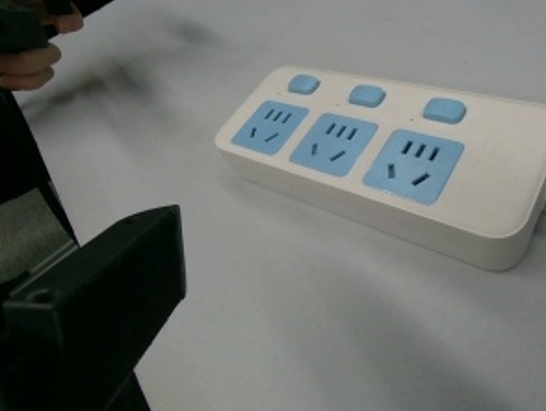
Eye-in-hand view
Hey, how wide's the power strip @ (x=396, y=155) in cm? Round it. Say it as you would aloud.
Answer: Seven centimetres.
